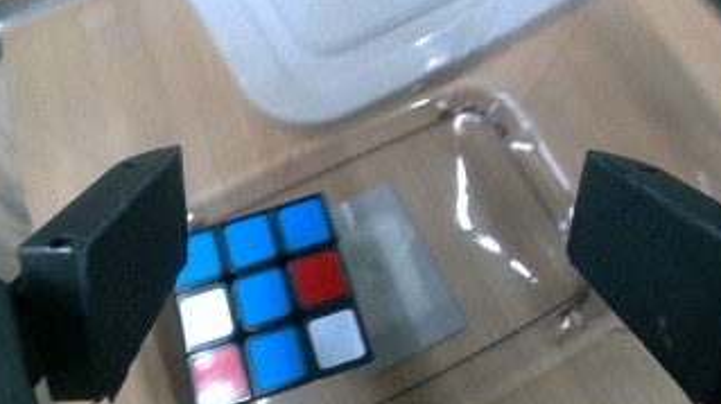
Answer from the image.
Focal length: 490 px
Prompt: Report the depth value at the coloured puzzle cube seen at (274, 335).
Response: 15.0 centimeters or so.

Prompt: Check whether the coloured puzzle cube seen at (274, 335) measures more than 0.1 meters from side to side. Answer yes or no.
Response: no

